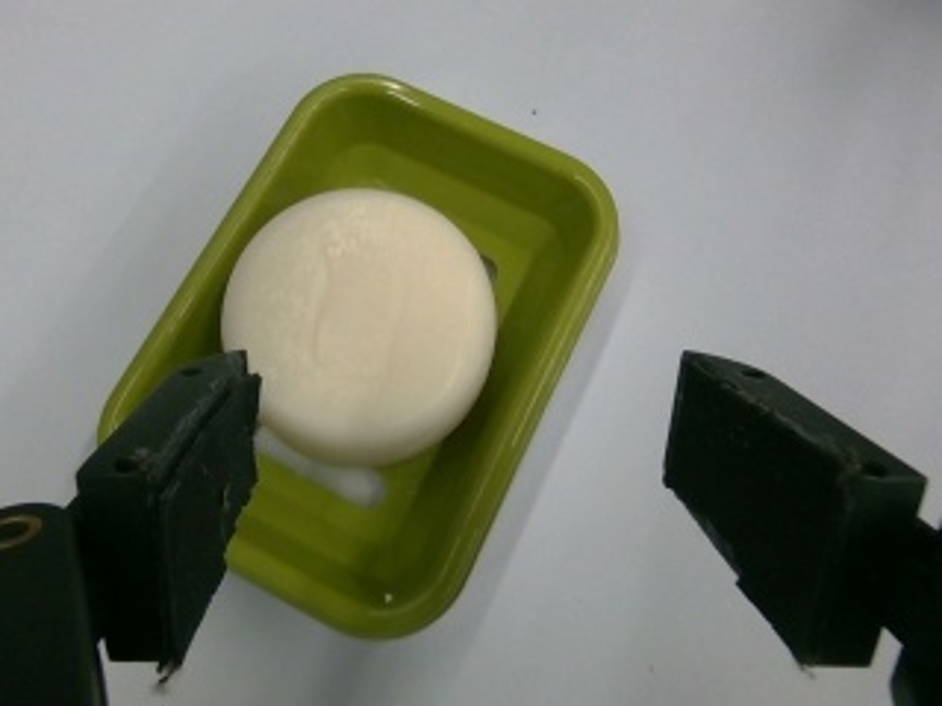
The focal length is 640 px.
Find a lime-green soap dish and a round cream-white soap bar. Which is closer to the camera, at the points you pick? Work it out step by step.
Lime-green soap dish: pixel (549, 207), depth ≈ 17.9 cm
Round cream-white soap bar: pixel (360, 319), depth ≈ 14.2 cm
Comparison: 14.2 < 17.9
Closer: round cream-white soap bar
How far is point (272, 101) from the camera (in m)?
0.215
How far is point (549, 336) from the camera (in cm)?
15.4
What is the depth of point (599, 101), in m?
0.218
